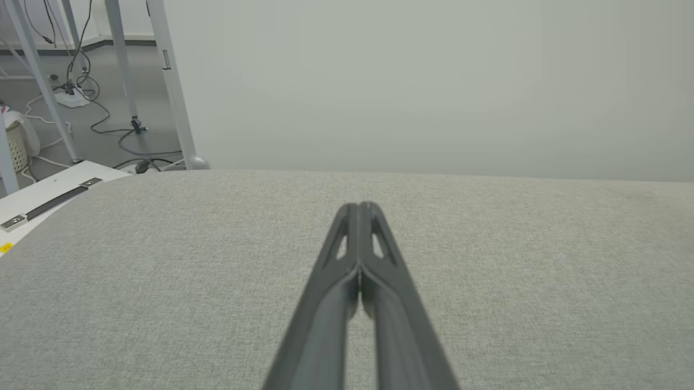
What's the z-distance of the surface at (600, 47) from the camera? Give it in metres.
The distance between the lens and the surface at (600, 47) is 0.519 m.

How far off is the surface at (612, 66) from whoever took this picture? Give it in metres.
The range from the camera to the surface at (612, 66) is 0.532 m.

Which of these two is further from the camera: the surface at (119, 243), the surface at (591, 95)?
Of the surface at (119, 243) and the surface at (591, 95), the one with the larger depth is the surface at (591, 95).

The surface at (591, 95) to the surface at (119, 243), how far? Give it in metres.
The surface at (119, 243) lies at a distance from the surface at (591, 95) of about 0.682 m.

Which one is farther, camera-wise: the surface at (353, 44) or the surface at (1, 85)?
Comparing how far the surface at (353, 44) and the surface at (1, 85) are from the camera, the farther is the surface at (1, 85).

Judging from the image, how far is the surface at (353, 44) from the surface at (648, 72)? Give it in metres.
The 3D distance between the surface at (353, 44) and the surface at (648, 72) comes to 0.465 m.

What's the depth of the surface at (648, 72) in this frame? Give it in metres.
From the viewpoint of this photo, the surface at (648, 72) is 0.532 m away.

